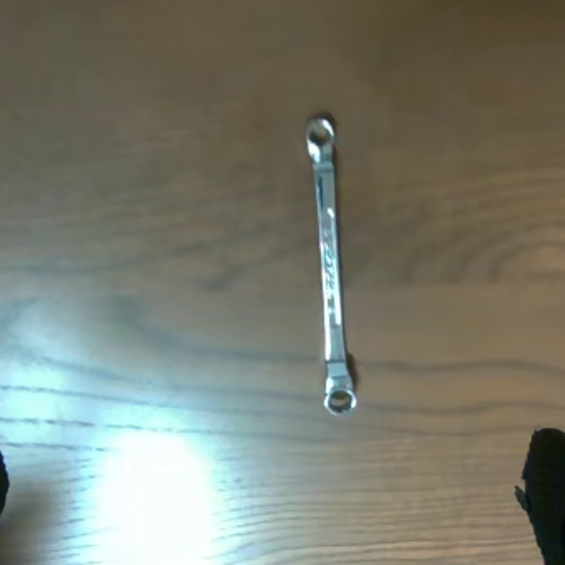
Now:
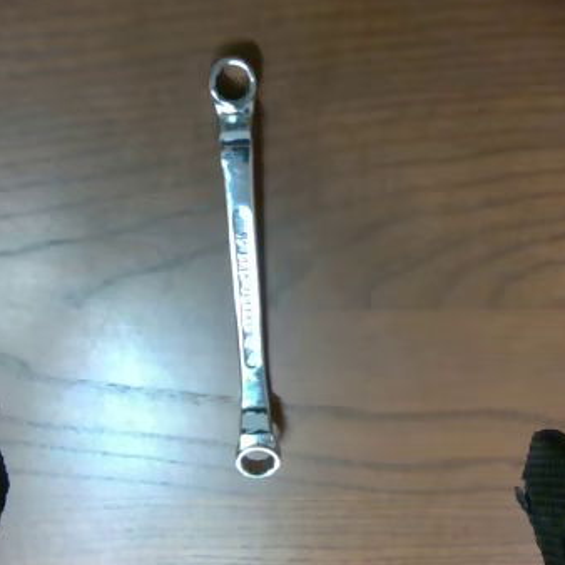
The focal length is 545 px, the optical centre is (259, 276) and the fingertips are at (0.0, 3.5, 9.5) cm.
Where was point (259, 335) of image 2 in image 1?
[339, 303]
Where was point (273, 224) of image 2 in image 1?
[345, 225]
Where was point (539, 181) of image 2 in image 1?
[512, 190]
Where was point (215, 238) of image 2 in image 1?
[307, 234]
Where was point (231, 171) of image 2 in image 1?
[320, 186]
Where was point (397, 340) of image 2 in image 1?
[431, 306]
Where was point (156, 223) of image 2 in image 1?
[264, 228]
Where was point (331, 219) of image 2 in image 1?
[382, 221]
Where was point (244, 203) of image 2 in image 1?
[329, 208]
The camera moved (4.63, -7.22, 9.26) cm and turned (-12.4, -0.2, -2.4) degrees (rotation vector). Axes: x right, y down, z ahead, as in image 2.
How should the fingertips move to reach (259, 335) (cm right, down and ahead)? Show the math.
Same point in image 1: (339, 303)
Lens distortion: small
With the camera's turn undone = (339, 303) rotated by (12.4, 0.2, 2.4) degrees = (343, 188)
Shift in y = 188 - 335 = -147 px
Pixels from centre = 188 - 276 = -88 px
Depth = (focal length * move down - pixels from centre * move ahead) / shift = (545 * (-7.22) - (-88) * 9.26) / (-147) = (-3934.9 - (-814.88)) / (-147) = -3120.02 / (-147) = 21.2 cm
Right of the camera = (x - centre x) * depth / focal length = (259 - 259) * 21.2 / 545 = 0.0 cm
Down from the camera = (y - centre y) * depth / focal length = (335 - 276) * 21.2 / 545 = 2.3 cm
From the fingertips = (right, down, depth) - fingertips = (0.0, 2.3, 21.2) - (0.0, 3.5, 9.5) = (0.0, -1.2, 11.7) cm
Between the fingers? no
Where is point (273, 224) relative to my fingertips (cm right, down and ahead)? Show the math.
Same point in image 1: (345, 225)
Lens distortion: small
With the camera's turn undone = (345, 225) rotated by (12.4, 0.2, 2.4) degrees = (356, 106)
Shift in y = 106 - 224 = -118 px
Pixels from centre = 106 - 276 = -170 px
Depth = (focal length * move down - pixels from centre * move ahead) / shift = (545 * (-7.22) - (-170) * 9.26) / (-118) = (-3934.9 - (-1574.2)) / (-118) = -2360.7 / (-118) = 20.0 cm
Right of the camera = (x - centre x) * depth / focal length = (273 - 259) * 20.0 / 545 = 0.5 cm
Down from the camera = (y - centre y) * depth / focal length = (224 - 276) * 20.0 / 545 = -1.9 cm
From the fingertips = (right, down, depth) - fingertips = (0.5, -1.9, 20.0) - (0.0, 3.5, 9.5) = (0.5, -5.4, 10.5) cm
Between the fingers? no
